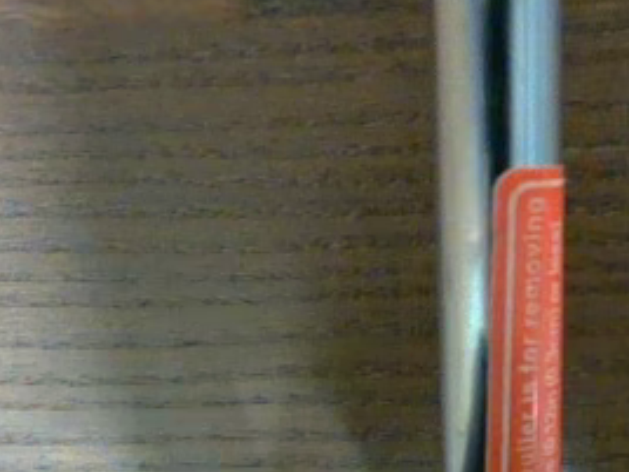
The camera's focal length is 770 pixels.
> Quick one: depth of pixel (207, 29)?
0.082 meters.
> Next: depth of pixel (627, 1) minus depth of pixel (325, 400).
-0.020 meters.
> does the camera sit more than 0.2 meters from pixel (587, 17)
Nope.
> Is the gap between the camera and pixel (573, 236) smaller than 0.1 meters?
Yep.
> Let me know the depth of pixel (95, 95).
0.086 meters.
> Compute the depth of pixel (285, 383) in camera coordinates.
0.092 meters.
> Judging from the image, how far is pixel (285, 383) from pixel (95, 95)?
0.037 meters.
